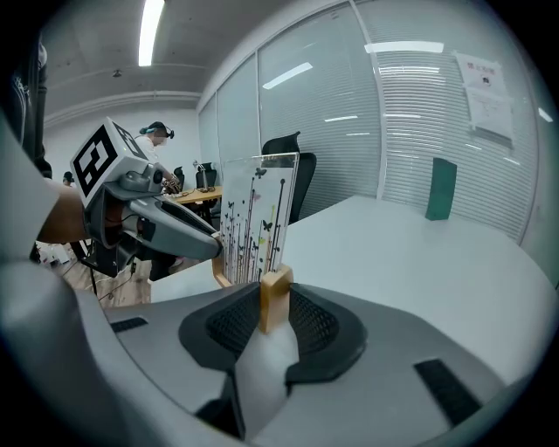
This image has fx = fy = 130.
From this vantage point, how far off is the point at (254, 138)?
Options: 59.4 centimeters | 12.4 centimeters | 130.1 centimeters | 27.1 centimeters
130.1 centimeters
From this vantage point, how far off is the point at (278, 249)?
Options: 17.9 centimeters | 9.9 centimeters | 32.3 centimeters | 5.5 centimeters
9.9 centimeters
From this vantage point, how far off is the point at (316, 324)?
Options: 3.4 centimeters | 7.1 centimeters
7.1 centimeters
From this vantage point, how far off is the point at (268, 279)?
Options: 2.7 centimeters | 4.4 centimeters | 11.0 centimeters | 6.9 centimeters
11.0 centimeters
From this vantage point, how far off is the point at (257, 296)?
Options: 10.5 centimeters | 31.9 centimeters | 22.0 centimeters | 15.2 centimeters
10.5 centimeters
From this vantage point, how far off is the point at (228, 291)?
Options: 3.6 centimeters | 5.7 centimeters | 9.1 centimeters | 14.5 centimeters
9.1 centimeters
